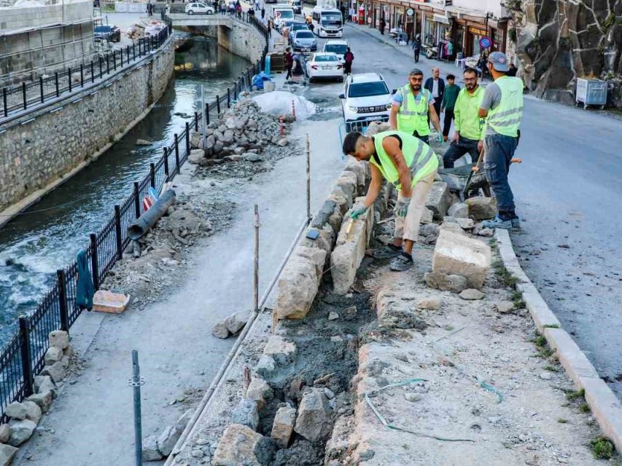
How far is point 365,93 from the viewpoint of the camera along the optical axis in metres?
23.8

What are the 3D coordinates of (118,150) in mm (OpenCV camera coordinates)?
(-7569, -3255, 31786)

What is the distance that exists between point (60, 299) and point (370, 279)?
17.0 ft

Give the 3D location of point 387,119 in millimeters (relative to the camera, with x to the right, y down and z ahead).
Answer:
(2109, -3150, 22602)

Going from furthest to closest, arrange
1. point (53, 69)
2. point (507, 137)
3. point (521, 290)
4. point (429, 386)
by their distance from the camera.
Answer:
point (53, 69) > point (507, 137) > point (521, 290) > point (429, 386)

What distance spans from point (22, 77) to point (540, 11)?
19016 millimetres

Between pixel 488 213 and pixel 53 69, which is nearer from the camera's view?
pixel 488 213

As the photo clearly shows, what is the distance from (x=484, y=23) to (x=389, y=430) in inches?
1365

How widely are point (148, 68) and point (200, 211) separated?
25.4 meters

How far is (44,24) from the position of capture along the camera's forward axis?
1255 inches

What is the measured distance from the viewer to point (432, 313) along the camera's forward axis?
7.94 m

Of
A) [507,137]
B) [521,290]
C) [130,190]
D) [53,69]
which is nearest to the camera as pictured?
[521,290]

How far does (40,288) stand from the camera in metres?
17.0

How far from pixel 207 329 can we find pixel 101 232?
3650mm

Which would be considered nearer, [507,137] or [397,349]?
[397,349]

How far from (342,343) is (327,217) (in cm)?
284

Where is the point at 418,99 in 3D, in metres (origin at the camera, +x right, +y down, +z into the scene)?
(1.74, -2.17, 13.31)

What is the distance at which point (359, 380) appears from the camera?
663 cm

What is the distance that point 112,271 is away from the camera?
569 inches

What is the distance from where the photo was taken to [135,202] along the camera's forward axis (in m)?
17.3

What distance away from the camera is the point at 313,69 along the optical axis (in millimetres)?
34437

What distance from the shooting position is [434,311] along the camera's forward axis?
7.99m

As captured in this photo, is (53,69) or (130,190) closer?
(130,190)
